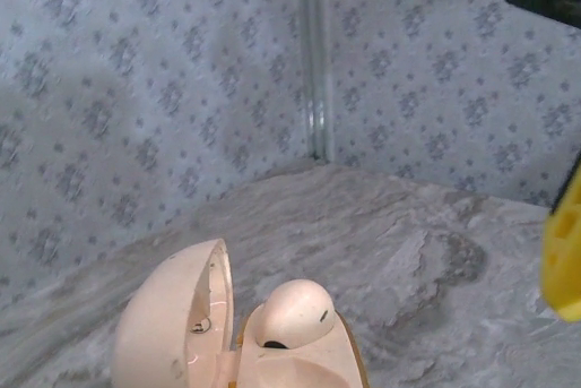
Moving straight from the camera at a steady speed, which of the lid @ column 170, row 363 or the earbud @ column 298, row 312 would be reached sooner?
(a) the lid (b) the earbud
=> (a)
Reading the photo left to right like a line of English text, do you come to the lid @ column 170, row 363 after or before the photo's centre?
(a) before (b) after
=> (a)
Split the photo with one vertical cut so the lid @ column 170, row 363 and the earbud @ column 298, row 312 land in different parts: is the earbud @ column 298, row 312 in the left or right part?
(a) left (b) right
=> (b)
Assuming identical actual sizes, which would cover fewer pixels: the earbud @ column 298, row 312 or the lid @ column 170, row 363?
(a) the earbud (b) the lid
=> (a)
